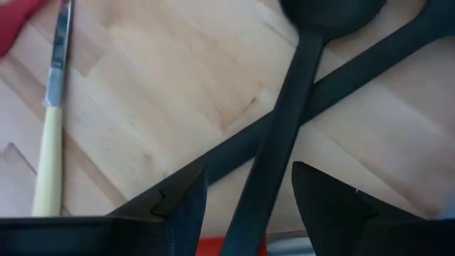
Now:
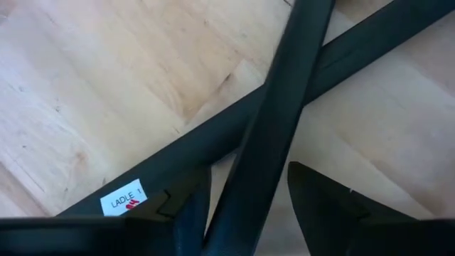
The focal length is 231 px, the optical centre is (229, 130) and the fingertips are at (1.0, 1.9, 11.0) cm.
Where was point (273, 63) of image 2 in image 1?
[280, 95]
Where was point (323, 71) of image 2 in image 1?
[319, 97]
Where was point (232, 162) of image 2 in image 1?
[251, 166]
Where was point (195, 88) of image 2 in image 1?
[229, 108]
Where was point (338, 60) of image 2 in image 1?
[326, 91]
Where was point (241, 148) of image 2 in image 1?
[257, 156]
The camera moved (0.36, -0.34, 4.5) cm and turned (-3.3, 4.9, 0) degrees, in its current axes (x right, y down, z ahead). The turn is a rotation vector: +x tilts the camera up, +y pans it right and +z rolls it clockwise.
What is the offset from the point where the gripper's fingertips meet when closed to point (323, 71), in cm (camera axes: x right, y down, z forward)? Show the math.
Match in image 1: (319, 97)
Lens distortion: small
With the camera's turn undone = (319, 97) rotated by (3.3, -4.9, 0) degrees = (298, 84)
Shift in x = 298 - 323 = -25 px
Pixels from centre = 298 - 229 = 69 px
Depth = (focal length · move right - pixels from centre · move ahead) / shift = (231 · 0.36 - 69 · 4.5) / (-25) = (83.16 - 310.5) / (-25) = -227.34 / (-25) = 9.1 cm
Right of the camera = (x - centre x) · depth / focal length = (323 - 229) · 9.1 / 231 = 3.7 cm
Down from the camera = (y - centre y) · depth / focal length = (71 - 130) · 9.1 / 231 = -2.3 cm
Offset = (right, down, depth) - fingertips = (3.7, -2.3, 9.1) - (1.0, 1.9, 11.0) = (2.7, -4.2, -1.9) cm
Would closing now pinch that exact spot? no
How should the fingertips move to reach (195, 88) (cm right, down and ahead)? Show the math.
Match in image 1: (229, 108)
Lens distortion: small, but the point shifts too little to triangulate reliably
Depth by eye ≈ 11.4 cm
Right of the camera = (x - centre x) · depth / focal length = (195 - 229) · 11.4 / 231 = -1.7 cm
Down from the camera = (y - centre y) · depth / focal length = (88 - 130) · 11.4 / 231 = -2.1 cm
Offset = (right, down, depth) - fingertips = (-1.7, -2.1, 11.4) - (1.0, 1.9, 11.0) = (-2.7, -4.0, 0.4) cm
Would closing now pinch that exact spot? no
